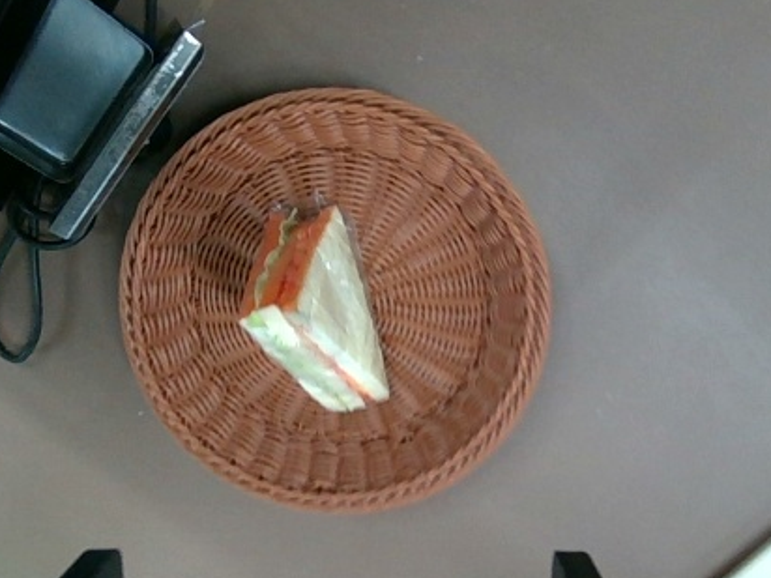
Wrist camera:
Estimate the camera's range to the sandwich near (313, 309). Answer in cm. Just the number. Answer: 42.7
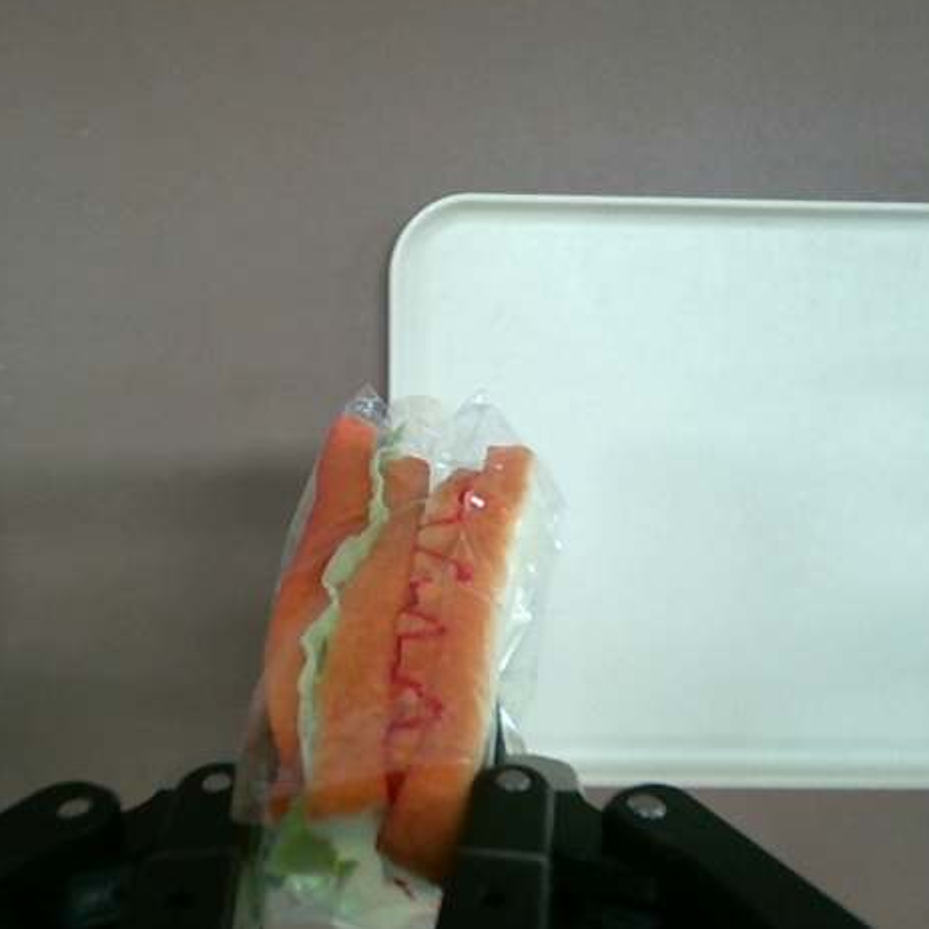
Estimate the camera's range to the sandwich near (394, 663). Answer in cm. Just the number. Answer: 12.5
